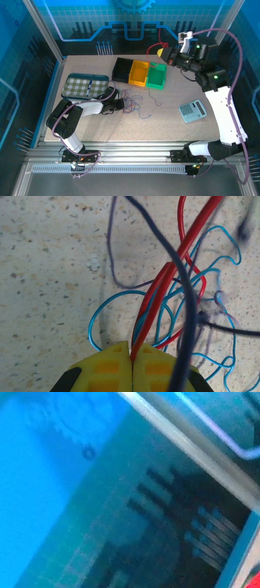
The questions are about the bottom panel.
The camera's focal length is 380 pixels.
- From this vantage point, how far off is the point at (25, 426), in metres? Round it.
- roughly 0.80m
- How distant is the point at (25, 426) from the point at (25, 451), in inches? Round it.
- roughly 2in
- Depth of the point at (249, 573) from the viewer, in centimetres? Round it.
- roughly 81cm
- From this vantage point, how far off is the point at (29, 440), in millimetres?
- roughly 798mm
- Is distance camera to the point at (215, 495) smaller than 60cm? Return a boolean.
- false
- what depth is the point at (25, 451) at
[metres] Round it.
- roughly 0.79m
